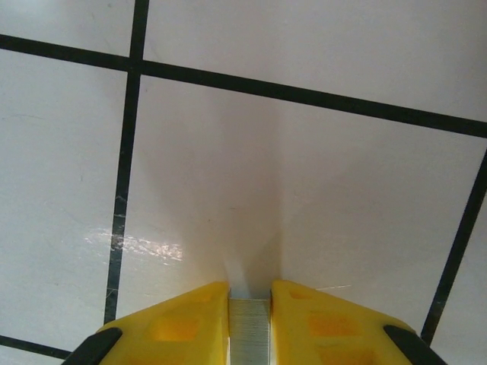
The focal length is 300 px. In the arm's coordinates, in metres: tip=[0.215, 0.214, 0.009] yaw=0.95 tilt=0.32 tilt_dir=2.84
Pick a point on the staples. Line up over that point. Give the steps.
Staples: pixel (249, 331)
Spot straight below the gripper: (249, 296)
Gap right in the picture ≈ 0.000 m
Gap up in the picture ≈ -0.010 m
Picture right, in the arm's axes = (cos(yaw), sin(yaw)) = (cos(0.95), sin(0.95)) = (0.582, 0.813)
Picture up, in the arm's axes = (-sin(yaw), cos(yaw)) = (-0.813, 0.582)
Move = gap right × picture right + gap up × picture up = 0.000 × (0.582, 0.813) + (-0.010) × (-0.813, 0.582) = (0.008, -0.006) m
Target = tip + move = (0.215, 0.214) + (0.008, -0.006) = (0.223, 0.208) m
Distance to move = √(0.008² + (-0.006)²) = 0.010 m
Lined up before the move (within 0.02 m)? 0.010 < 0.02, so yes
